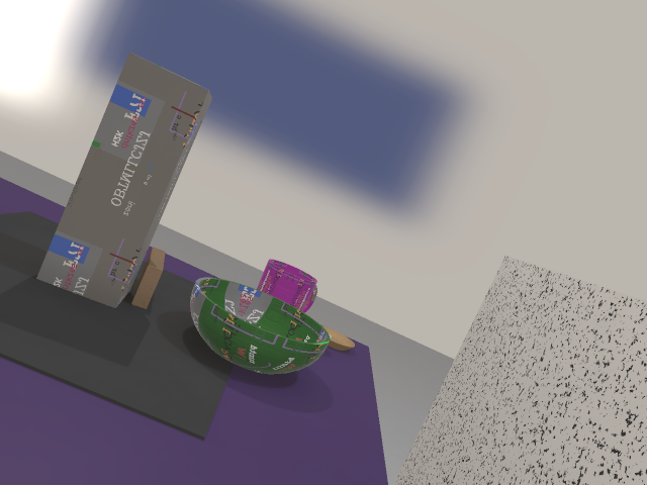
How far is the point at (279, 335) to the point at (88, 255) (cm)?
21.9
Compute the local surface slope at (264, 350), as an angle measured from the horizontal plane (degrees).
74
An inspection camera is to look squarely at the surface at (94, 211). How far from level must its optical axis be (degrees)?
0
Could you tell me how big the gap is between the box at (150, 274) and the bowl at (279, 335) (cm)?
4.0
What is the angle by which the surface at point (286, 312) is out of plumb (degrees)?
7
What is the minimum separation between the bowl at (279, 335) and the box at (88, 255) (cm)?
6.6
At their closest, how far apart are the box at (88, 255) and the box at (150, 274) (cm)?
0.6
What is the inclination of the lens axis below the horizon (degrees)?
5
